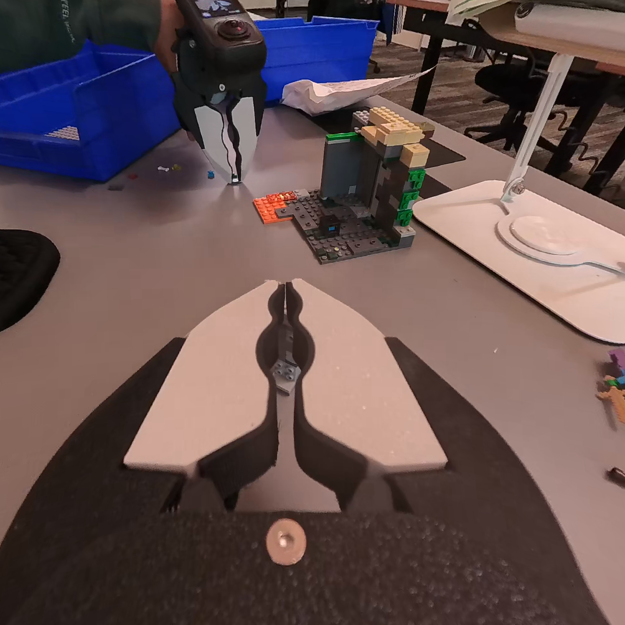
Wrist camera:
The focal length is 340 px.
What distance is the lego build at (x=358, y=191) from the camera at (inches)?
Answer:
15.0in.
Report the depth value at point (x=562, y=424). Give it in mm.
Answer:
224mm.
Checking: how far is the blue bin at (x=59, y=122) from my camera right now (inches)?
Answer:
19.4in.
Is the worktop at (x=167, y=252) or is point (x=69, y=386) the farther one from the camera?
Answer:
The worktop at (x=167, y=252).
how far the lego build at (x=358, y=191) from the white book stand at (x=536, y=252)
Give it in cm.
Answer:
18.3cm.
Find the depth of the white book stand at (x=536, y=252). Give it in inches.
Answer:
13.1in.
